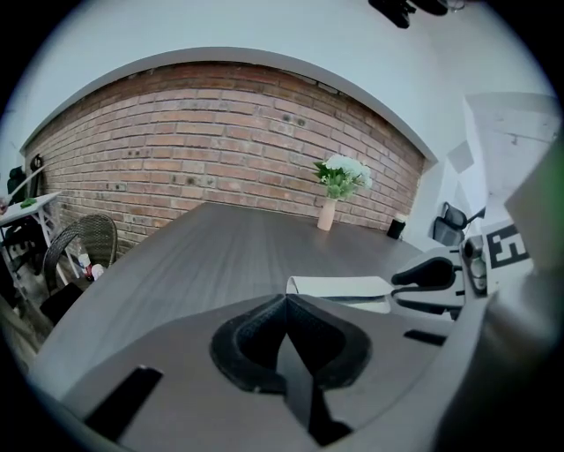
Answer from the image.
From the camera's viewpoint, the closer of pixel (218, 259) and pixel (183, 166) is pixel (218, 259).
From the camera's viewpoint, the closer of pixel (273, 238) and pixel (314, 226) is pixel (273, 238).
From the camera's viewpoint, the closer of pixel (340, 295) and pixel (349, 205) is pixel (340, 295).
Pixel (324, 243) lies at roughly 40.3 cm from the camera.
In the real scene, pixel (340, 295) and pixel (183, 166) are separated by 73.5 cm, point to point.
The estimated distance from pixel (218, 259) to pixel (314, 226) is 40.8 cm.
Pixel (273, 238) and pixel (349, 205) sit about 56.4 cm from each other.
